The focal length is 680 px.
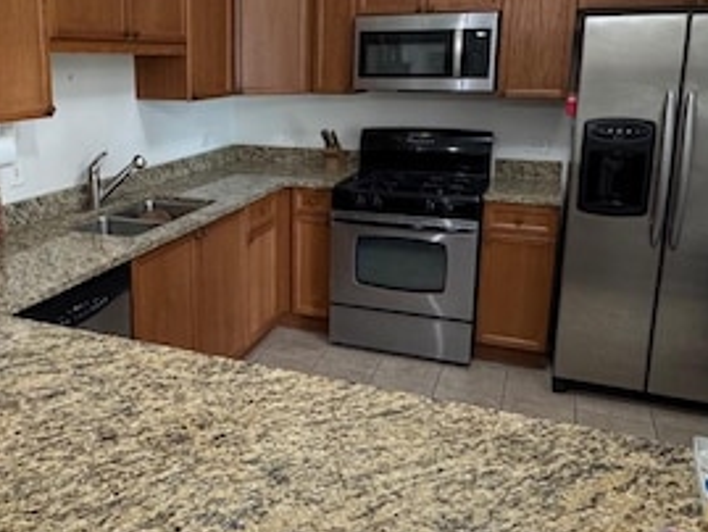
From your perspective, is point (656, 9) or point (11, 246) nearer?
point (11, 246)

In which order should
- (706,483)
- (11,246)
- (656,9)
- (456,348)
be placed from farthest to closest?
1. (456,348)
2. (656,9)
3. (11,246)
4. (706,483)

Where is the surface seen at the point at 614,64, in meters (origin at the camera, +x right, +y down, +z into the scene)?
(1.04, -0.86, 2.96)

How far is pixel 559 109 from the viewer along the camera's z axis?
376 cm

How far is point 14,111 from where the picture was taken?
2.00 m

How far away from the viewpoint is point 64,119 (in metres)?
2.73

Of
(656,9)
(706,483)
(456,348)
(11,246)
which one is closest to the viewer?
(706,483)

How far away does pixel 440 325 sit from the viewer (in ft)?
11.8

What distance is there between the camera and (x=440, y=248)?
349 cm

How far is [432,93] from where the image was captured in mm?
3742

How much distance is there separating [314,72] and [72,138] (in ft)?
4.67

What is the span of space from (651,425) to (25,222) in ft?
9.24

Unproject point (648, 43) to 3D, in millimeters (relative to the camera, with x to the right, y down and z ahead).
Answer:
(1159, -931, 2906)

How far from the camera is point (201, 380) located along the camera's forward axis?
1.39 m

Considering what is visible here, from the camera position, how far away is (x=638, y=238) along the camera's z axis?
3155 mm

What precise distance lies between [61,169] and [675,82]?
257cm

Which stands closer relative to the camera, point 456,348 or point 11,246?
point 11,246

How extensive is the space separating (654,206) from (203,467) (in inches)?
99.7

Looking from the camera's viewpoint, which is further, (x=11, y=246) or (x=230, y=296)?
(x=230, y=296)

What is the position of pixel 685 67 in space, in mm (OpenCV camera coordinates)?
(1285, -822, 2892)

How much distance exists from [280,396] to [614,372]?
7.90ft

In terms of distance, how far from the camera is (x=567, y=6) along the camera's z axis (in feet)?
10.8

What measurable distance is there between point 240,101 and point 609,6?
2.09m
